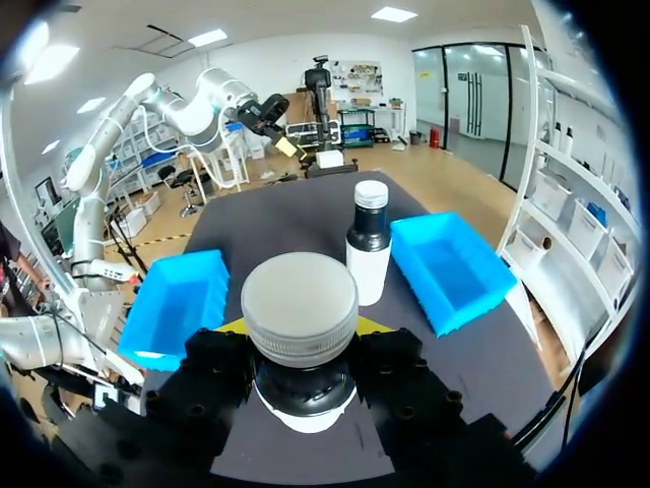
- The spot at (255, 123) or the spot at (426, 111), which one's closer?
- the spot at (255, 123)
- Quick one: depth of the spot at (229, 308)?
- about 0.36 metres
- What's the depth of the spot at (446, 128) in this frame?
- about 3.26 metres
